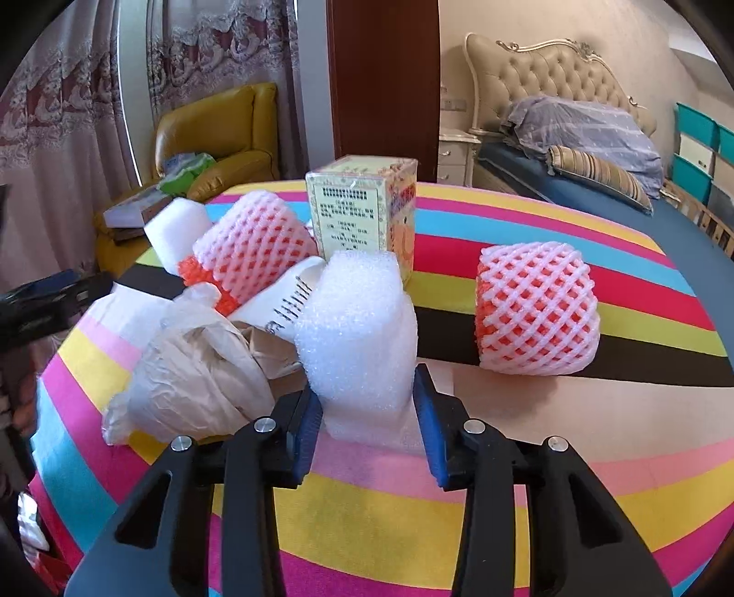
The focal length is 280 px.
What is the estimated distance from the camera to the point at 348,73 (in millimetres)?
497

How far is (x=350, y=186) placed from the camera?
0.14m

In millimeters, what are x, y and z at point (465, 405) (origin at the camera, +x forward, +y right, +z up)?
(140, 52, -56)

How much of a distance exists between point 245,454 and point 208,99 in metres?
1.79

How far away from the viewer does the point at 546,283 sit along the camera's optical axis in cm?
11.8

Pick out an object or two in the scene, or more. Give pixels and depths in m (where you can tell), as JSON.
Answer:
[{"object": "printed box", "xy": [363, 207], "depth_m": 0.143}, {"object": "upright white foam block", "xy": [358, 331], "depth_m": 0.082}, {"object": "bed", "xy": [574, 138], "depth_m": 1.026}, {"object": "crumpled plastic bag", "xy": [197, 381], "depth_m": 0.105}, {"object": "striped table", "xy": [574, 413], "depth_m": 0.125}, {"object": "pink-and-orange foam net", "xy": [253, 244]}]

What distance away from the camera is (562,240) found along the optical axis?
27.1 centimetres

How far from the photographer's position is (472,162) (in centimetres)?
140.7

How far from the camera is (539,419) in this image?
127 millimetres

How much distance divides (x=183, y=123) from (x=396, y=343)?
1.77 metres

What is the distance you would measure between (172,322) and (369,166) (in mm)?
132

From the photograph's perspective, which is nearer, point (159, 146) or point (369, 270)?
point (369, 270)

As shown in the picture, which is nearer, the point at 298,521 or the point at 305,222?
the point at 298,521

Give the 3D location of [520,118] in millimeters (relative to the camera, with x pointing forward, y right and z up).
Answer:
(1120, 812, 988)

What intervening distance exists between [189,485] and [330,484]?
0.08m

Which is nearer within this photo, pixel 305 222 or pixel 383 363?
pixel 383 363

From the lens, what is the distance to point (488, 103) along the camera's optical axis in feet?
4.41

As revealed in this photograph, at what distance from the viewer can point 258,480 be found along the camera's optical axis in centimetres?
5.4
